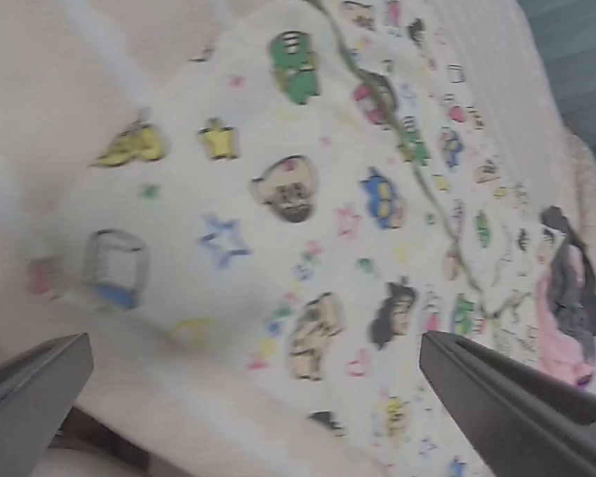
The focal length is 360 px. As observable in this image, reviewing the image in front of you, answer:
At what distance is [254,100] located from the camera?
18.8 centimetres

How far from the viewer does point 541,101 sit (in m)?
0.91

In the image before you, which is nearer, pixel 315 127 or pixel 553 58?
pixel 315 127

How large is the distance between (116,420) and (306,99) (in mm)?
211

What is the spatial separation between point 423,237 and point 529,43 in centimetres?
109.1

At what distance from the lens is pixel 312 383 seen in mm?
219

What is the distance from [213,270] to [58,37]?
0.13 m

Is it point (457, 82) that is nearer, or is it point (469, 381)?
point (469, 381)

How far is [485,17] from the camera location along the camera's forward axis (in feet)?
1.97

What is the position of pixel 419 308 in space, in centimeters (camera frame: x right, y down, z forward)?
(9.9, 5.9, 29.8)

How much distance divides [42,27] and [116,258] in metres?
0.10

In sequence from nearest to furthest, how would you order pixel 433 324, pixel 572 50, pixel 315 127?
pixel 315 127, pixel 433 324, pixel 572 50

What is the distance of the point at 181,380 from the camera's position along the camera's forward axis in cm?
16.6

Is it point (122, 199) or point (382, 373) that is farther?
point (382, 373)

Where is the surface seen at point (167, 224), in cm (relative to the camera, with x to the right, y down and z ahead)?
(-5.7, -0.5, 15.5)

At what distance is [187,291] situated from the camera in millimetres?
163

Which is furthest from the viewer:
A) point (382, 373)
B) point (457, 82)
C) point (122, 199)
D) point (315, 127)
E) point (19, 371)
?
point (457, 82)

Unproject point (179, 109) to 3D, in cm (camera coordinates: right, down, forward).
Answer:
(-5.5, -5.9, 15.5)

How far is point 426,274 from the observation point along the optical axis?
30.9cm

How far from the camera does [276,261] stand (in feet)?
0.64

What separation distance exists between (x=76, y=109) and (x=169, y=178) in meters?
0.05

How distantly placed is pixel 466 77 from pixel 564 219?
1.585 feet

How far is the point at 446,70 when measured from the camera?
39.6cm
